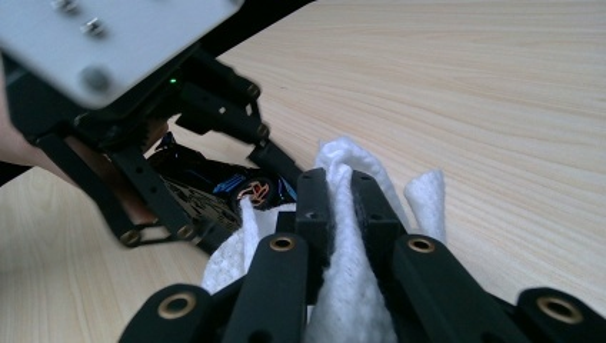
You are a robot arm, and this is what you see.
(1) What's the camera depth reading for the car @ (215, 183)? [m] Number only.
Solution: 0.162
(2) How far is it from the car @ (215, 183) over to the white wipe @ (346, 285)? [m] Number only.
Solution: 0.108
(3) Depth of the point at (122, 263) from the viewer? [m] Number only.
Solution: 0.233
(4) The point at (89, 203) or the white wipe @ (346, 285), which one's closer?
Solution: white wipe @ (346, 285)
(5) Estimate, in the real 3D scene, the distance from the point at (503, 102) to the point at (548, 226). [m] Number only.
Solution: 0.113
(6) Guess how far the point at (503, 102) is from the lens. [m] Number only.
Solution: 0.232
(7) What's the depth to the point at (283, 30)? [m] Number only.
Solution: 0.517
